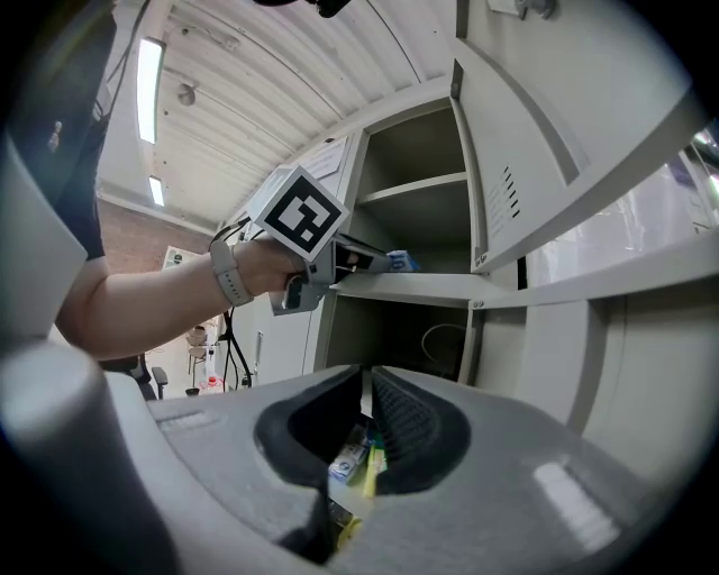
Input: Which one is more distant from the lens: the point at (279,207) or the point at (257,320)?
Output: the point at (257,320)
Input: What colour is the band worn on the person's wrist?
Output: The wristband is light grey.
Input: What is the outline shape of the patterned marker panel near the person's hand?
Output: The marker panel is square.
Input: How far away does the packet located at (402,262) sit from the point where this was shot? Roughly is fine.
Output: approx. 27 centimetres
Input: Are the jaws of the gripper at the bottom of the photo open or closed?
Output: The gripper's jaws are open, with a gap between them.
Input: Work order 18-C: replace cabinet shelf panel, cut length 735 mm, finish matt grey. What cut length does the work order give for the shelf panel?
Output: 735 mm
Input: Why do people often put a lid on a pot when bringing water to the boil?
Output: A lid traps heat so the water boils sooner.
